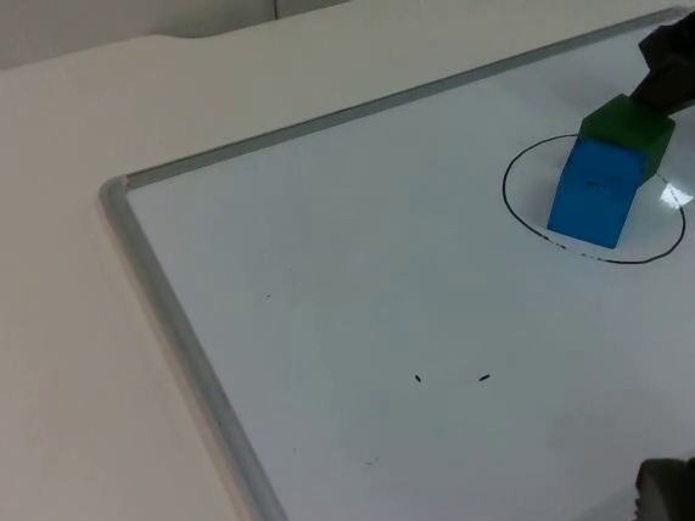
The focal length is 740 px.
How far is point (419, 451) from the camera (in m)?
0.421
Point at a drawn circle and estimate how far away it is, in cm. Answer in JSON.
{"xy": [655, 228], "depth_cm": 54.5}
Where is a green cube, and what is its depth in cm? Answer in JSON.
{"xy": [626, 124], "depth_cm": 53.5}
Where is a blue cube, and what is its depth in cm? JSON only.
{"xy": [601, 179], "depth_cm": 49.7}
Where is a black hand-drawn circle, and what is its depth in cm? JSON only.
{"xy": [663, 255], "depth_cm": 52.8}
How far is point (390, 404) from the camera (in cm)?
44.0
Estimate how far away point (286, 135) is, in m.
0.600
